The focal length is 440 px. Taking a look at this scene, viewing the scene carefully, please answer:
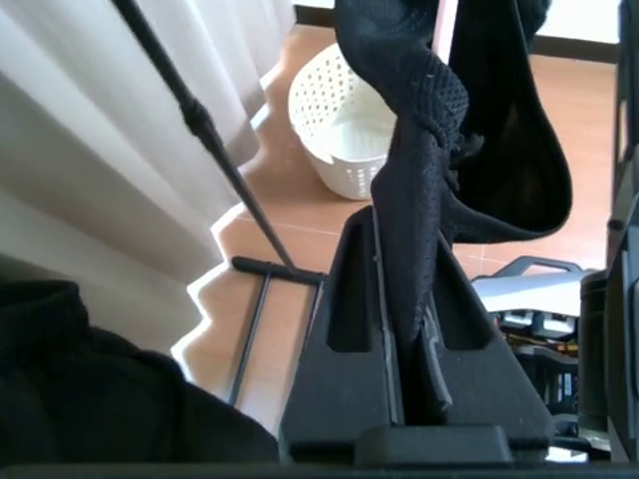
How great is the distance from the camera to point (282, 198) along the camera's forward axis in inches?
57.78

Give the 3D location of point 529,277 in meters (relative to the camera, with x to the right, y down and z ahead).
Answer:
(0.512, 0.093, 1.006)

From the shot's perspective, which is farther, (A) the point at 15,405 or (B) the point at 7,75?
(B) the point at 7,75

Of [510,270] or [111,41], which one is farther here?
[510,270]

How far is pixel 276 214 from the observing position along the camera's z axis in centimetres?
144.7

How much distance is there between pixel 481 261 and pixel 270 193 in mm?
725

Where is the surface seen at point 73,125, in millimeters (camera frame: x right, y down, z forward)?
(-384, -180, 707)

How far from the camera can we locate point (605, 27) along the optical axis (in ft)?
4.437

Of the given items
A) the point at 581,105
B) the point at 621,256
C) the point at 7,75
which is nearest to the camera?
the point at 621,256

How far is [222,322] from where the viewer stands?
1.349 metres

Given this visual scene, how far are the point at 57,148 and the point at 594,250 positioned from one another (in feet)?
4.493

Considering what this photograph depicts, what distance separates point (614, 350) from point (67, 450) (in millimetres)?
422

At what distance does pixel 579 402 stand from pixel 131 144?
903 millimetres

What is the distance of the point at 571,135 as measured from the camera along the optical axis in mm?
1405

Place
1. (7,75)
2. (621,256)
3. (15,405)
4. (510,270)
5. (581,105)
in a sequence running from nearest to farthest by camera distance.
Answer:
(15,405) < (621,256) < (7,75) < (510,270) < (581,105)

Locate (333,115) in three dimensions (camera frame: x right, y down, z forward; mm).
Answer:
(50, -418, 1442)

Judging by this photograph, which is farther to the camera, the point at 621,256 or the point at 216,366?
the point at 216,366

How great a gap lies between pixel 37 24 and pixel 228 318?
91.2cm

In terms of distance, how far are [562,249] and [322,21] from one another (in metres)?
1.227

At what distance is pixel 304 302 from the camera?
4.344 ft

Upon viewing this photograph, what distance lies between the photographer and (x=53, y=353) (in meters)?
0.293

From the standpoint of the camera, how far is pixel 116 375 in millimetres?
308

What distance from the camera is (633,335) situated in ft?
1.130
